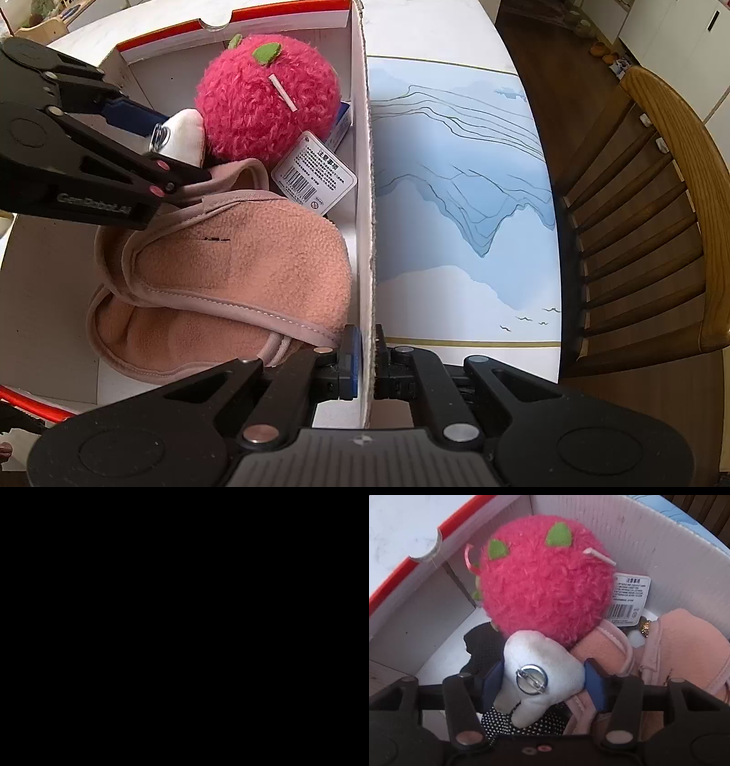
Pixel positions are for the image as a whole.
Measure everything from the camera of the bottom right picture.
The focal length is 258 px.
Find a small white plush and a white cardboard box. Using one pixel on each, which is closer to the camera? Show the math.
Small white plush: at (540, 673), depth ≈ 12.7 cm
White cardboard box: at (619, 516), depth ≈ 16.3 cm
Compare the depths: 12.7 < 16.3
Answer: small white plush
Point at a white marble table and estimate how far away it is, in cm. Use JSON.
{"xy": [379, 525], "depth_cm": 32.4}
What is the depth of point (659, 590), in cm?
19.2
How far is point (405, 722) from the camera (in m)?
0.062
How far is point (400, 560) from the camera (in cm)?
28.7
